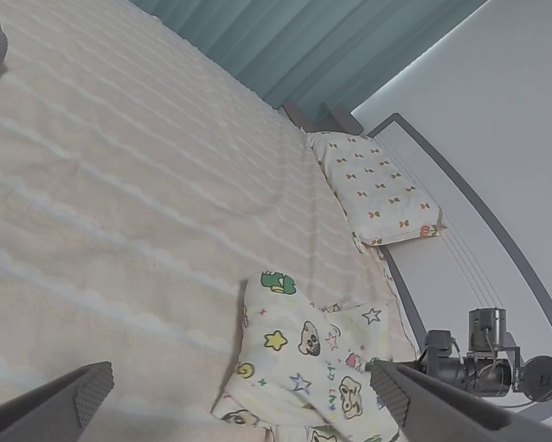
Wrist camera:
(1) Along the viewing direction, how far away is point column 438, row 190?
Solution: 44.2 in.
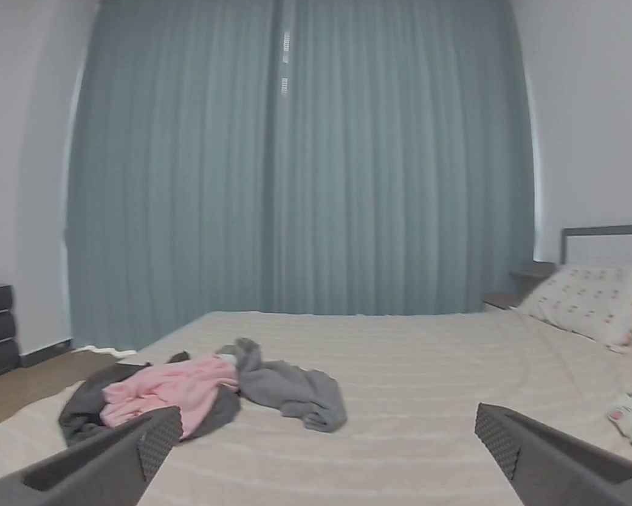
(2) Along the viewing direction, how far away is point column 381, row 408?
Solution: 25.8 in.
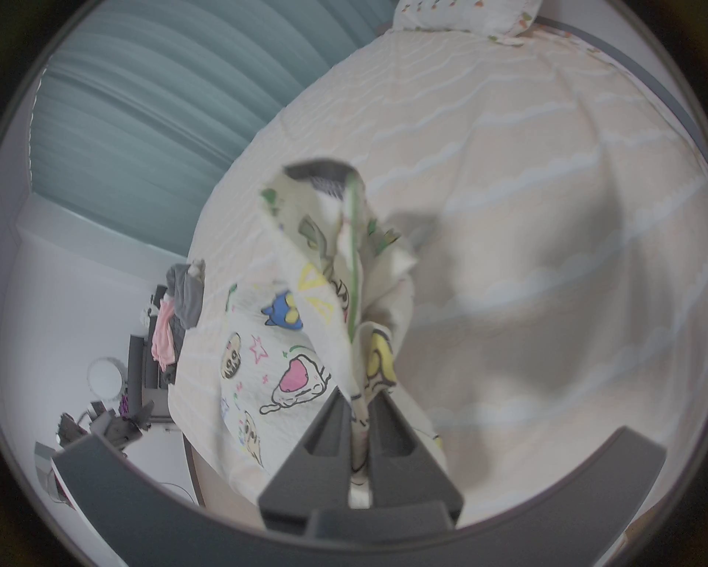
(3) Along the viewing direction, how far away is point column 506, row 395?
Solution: 3.5 in.
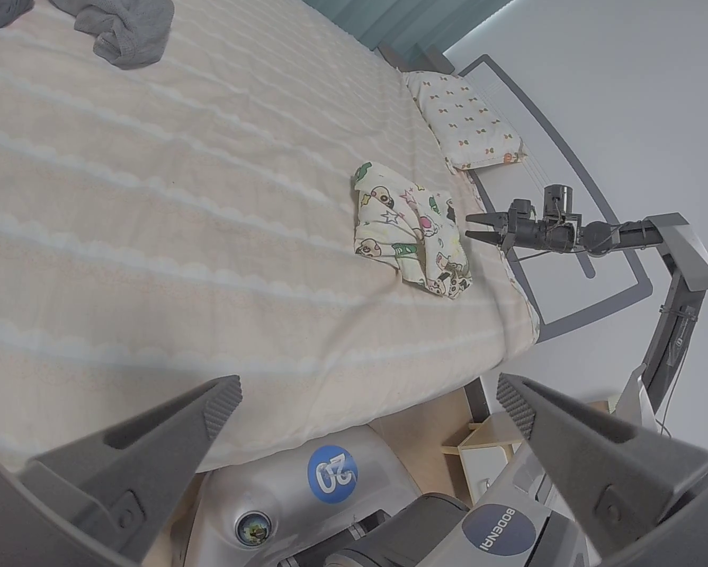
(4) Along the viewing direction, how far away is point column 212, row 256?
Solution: 9.5 in.
